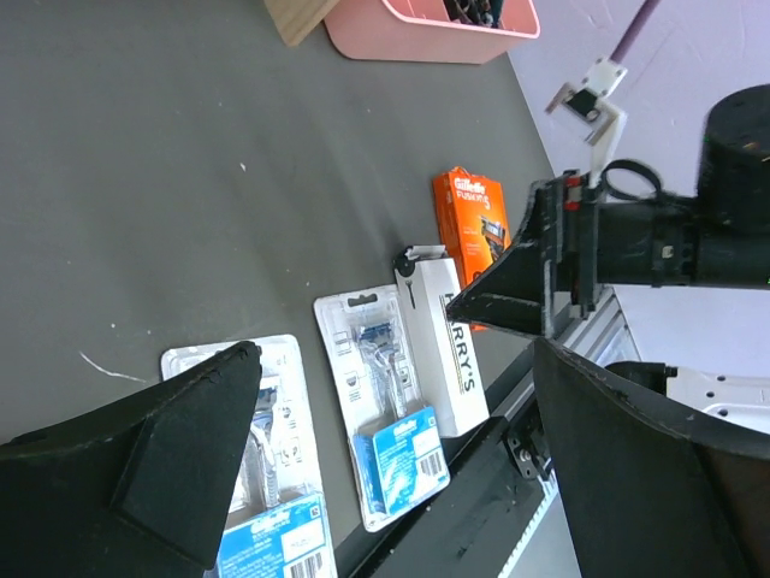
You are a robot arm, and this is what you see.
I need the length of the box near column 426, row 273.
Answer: Roughly 179mm.
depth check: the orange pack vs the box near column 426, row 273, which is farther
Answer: The orange pack.
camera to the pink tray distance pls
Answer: Roughly 450mm.
